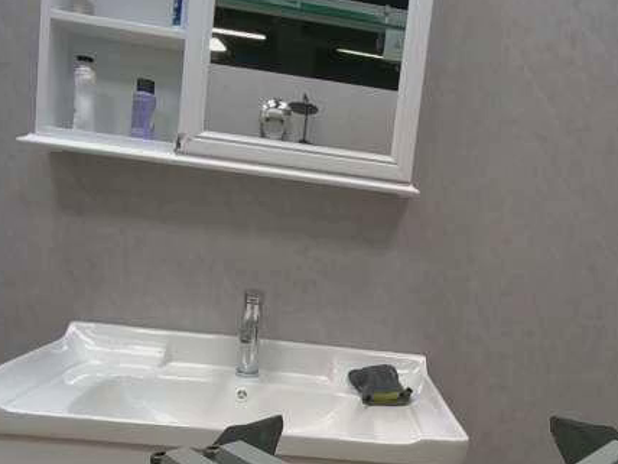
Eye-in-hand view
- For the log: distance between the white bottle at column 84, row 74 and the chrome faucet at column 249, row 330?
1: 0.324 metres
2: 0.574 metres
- 2
